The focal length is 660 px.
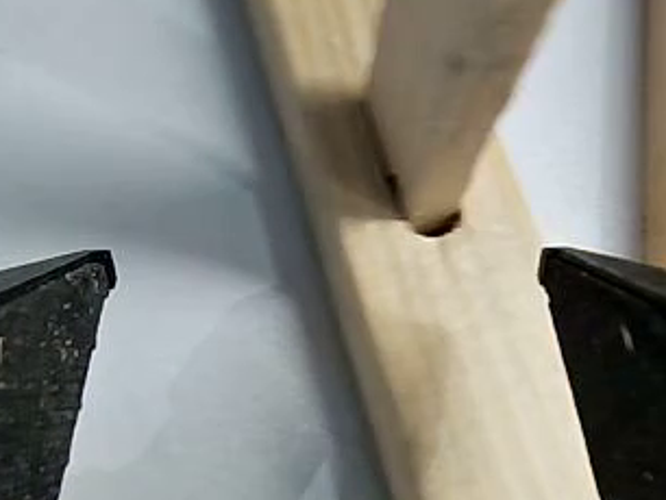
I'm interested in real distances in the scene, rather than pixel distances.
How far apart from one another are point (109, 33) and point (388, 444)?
3.88 inches

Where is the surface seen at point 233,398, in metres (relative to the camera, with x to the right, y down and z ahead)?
(-0.018, 0.027, 0.118)

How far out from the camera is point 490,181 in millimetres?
123

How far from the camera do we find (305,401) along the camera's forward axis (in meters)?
0.12

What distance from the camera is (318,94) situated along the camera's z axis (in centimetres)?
12.2

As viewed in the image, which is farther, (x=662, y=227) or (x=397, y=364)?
(x=662, y=227)

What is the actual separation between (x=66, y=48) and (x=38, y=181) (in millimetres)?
30

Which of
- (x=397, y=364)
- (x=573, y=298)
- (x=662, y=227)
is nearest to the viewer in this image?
(x=573, y=298)

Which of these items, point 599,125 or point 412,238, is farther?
point 599,125

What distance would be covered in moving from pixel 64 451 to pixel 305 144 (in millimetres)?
65

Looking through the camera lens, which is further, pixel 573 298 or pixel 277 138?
pixel 277 138

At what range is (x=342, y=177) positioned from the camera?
0.12 metres

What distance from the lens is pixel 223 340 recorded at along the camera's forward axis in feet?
0.40

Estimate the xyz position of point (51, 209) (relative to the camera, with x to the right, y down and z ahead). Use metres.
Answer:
(-0.053, -0.008, 0.123)

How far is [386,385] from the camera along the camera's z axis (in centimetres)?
11.0

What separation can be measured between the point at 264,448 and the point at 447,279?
4.3cm

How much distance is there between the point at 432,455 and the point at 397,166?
0.05m

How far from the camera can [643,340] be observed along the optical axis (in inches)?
2.76

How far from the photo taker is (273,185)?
0.430ft

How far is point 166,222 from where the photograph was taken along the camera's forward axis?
0.13 meters

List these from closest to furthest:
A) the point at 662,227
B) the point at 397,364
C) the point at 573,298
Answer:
the point at 573,298 → the point at 397,364 → the point at 662,227

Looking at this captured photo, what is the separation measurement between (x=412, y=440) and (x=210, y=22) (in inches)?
3.72

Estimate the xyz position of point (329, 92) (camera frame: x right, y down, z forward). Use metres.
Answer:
(-0.001, -0.030, 0.123)
